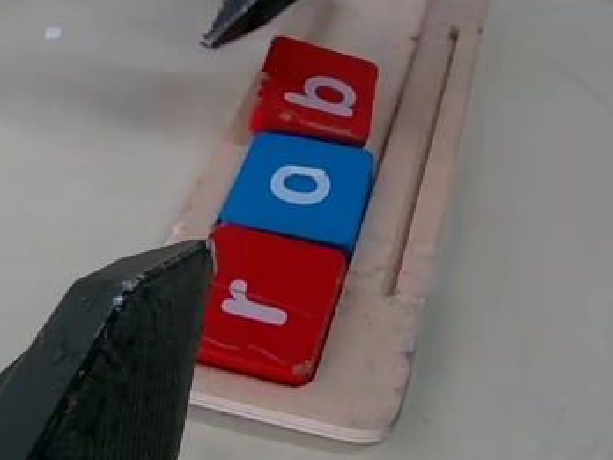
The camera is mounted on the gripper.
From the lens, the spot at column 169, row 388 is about 8.8 cm away.
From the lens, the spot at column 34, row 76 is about 20.2 cm away.
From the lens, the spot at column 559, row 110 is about 19.9 cm away.
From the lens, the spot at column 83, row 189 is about 17.6 cm away.
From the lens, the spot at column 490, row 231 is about 17.0 cm away.
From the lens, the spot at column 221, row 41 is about 18.6 cm away.
